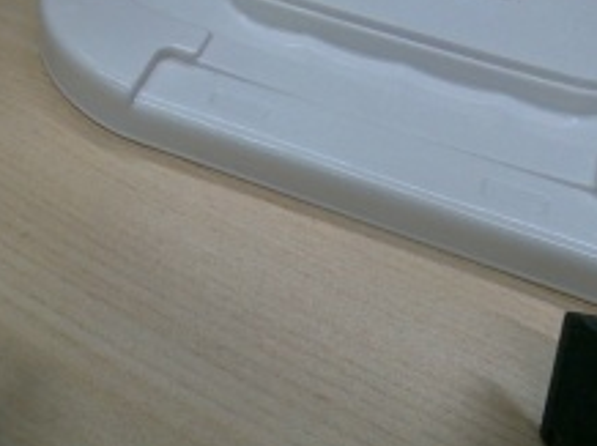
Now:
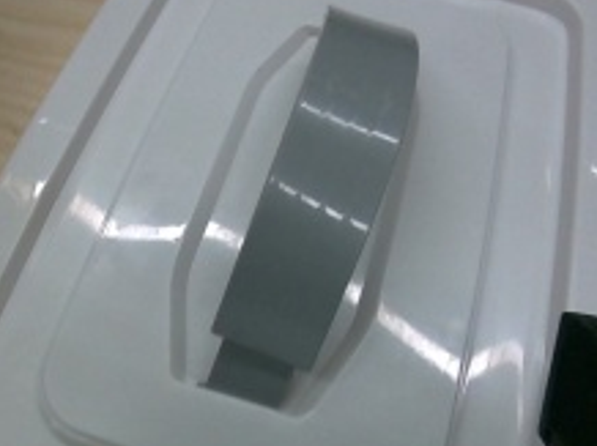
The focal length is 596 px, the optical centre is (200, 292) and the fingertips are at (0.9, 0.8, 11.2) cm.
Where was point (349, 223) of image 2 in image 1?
out of view
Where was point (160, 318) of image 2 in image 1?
out of view
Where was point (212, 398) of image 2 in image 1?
out of view
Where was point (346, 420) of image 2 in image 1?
[561, 3]
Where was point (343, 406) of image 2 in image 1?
out of view
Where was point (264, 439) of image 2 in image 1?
[472, 10]
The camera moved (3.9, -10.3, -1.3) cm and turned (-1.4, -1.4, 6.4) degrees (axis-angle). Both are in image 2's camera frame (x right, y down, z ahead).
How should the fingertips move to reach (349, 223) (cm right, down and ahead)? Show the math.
In image 1: out of view, so can't triangulate
Estimated depth ≈ 12.6 cm
Right of the camera = (x - centre x) * depth / focal length = (349 - 200) * 12.6 / 596 = 3.1 cm
Down from the camera = (y - centre y) * depth / focal length = (223 - 292) * 12.6 / 596 = -1.5 cm
From the fingertips = (right, down, depth) - fingertips = (3.1, -1.5, 12.6) - (0.9, 0.8, 11.2) = (2.2, -2.3, 1.4) cm
Between the fingers? no
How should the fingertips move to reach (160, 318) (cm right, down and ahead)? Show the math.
In image 1: out of view, so can't triangulate
Estimated depth ≈ 16.3 cm
Right of the camera = (x - centre x) * depth / focal length = (160 - 200) * 16.3 / 596 = -1.1 cm
Down from the camera = (y - centre y) * depth / focal length = (318 - 292) * 16.3 / 596 = 0.7 cm
From the fingertips = (right, down, depth) - fingertips = (-1.1, 0.7, 16.3) - (0.9, 0.8, 11.2) = (-2.0, -0.1, 5.1) cm
Between the fingers? no
